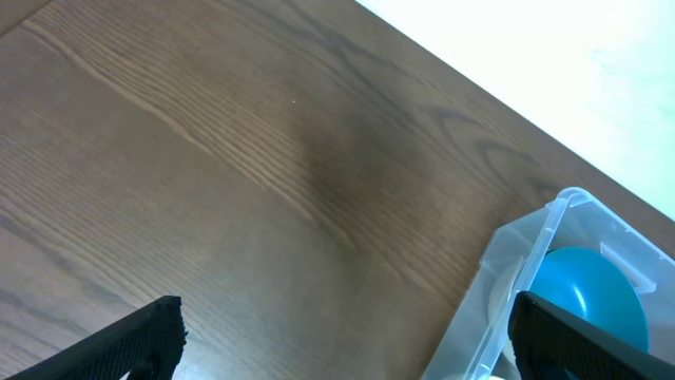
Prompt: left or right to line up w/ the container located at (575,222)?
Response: With the gripper as reference, the container sits to the right.

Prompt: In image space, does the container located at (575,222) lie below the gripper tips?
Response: No.

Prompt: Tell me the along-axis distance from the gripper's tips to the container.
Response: Depth-wise, along the approach, the container lies in front of the fingers by 27.8 cm.

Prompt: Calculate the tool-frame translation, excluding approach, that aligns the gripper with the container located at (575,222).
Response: The sideways and vertical offset from the gripper's axis to the container located at (575,222) is 28.2 cm to the right and 14.1 cm down.

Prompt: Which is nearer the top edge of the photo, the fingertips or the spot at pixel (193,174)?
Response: The spot at pixel (193,174) is closer to the top edge than the fingertips.

